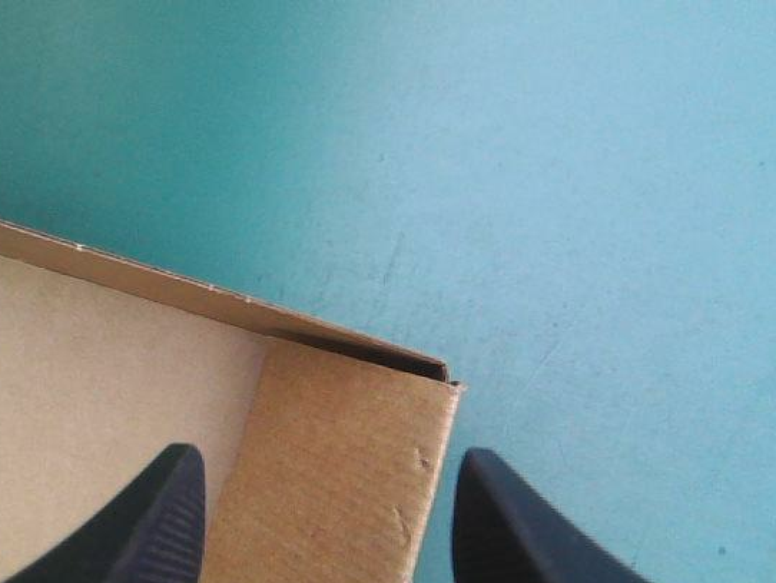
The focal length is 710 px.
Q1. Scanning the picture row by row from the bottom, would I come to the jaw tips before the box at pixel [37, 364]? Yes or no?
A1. yes

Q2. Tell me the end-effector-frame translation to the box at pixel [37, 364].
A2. left by 132 millimetres, down by 65 millimetres, forward by 193 millimetres

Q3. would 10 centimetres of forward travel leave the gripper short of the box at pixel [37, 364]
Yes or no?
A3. yes

